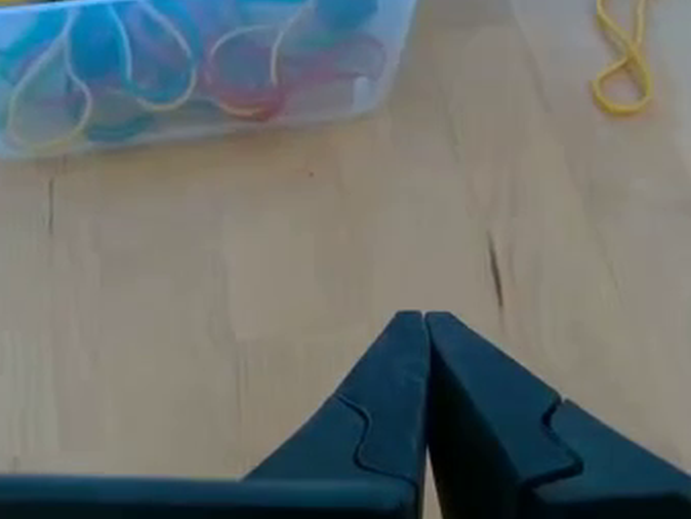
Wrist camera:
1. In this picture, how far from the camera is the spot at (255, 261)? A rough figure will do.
10 inches.
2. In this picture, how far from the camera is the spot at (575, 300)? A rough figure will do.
10 inches.
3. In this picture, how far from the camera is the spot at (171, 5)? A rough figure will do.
8 inches.
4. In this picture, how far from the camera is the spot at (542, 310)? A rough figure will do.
9 inches.
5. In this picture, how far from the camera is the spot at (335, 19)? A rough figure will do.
9 inches.
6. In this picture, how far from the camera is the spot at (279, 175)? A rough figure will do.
10 inches.
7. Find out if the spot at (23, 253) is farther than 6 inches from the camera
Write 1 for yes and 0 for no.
1
